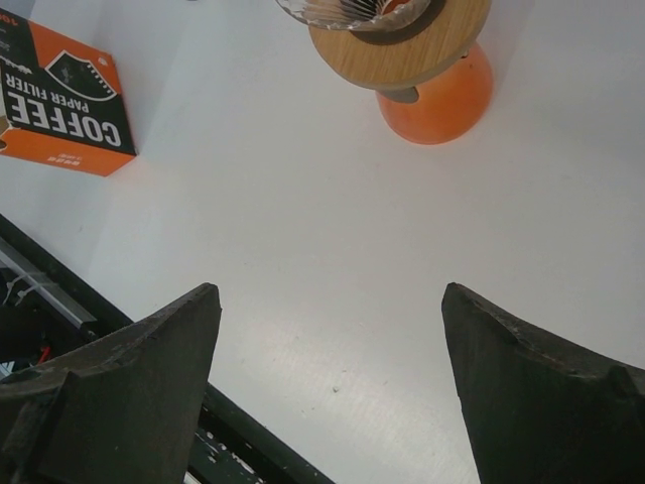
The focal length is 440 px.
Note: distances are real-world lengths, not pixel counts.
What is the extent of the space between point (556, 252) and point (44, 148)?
44.6 centimetres

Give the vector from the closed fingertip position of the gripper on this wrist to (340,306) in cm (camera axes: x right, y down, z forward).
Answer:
(1.2, 3.8, 22.6)

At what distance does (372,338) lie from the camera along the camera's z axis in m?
0.36

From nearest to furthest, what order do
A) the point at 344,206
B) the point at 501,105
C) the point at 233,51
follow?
the point at 501,105, the point at 344,206, the point at 233,51

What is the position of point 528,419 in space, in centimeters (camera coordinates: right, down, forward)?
(4.0, 3.5, 8.3)

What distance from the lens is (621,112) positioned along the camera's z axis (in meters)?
0.30

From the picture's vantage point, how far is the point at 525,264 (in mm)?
317

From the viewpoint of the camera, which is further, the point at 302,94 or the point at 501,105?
the point at 302,94

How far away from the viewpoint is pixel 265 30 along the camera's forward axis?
42.3 cm

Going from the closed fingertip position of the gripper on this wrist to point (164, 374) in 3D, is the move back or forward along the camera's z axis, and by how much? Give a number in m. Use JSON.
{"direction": "back", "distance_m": 0.049}

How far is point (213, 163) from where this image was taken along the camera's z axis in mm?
440

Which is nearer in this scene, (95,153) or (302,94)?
(302,94)

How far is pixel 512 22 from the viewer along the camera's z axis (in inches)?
13.01

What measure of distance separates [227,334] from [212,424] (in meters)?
0.09

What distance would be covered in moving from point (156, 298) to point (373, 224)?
0.25m

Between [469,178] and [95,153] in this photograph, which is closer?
[469,178]

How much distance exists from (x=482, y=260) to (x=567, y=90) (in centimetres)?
14.0

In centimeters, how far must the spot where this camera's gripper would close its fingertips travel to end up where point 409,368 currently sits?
22.7

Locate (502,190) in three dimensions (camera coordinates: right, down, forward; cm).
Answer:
(13.7, -4.0, 32.7)

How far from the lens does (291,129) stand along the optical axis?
0.41m

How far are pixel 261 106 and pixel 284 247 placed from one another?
0.14 meters

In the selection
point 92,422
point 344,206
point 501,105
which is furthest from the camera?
point 344,206

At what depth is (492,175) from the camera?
0.33 m

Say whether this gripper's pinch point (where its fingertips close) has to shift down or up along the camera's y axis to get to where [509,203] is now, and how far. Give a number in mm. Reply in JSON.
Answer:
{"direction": "up", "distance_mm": 46}

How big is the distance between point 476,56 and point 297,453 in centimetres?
36.0

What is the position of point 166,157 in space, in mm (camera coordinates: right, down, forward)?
(-165, -89, 465)

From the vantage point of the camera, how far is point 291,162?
1.321 ft
